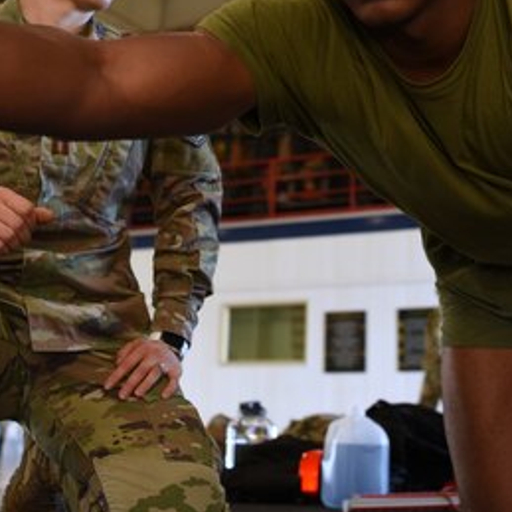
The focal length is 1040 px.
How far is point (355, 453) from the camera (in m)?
3.404
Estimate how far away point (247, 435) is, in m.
4.684
